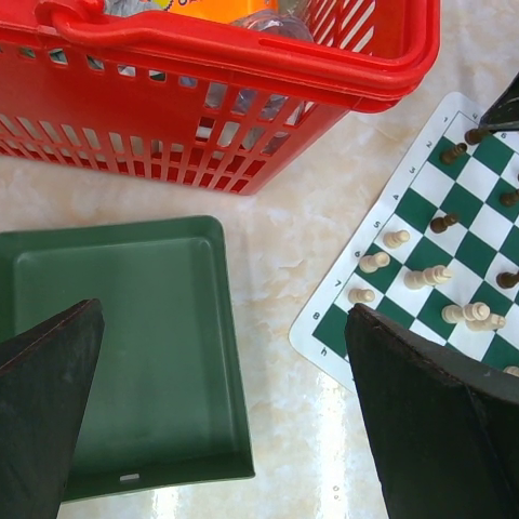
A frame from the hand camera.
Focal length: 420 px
Does a rightward nudge carry the dark pawn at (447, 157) away from the centre or toward the centre of the image?
Away from the centre
If someone wants the gripper to touch the dark pawn, which way, left or right, should they move it in the camera's view?
Right
Is the right half of the image free of the green tray at (165, 411)?
Yes
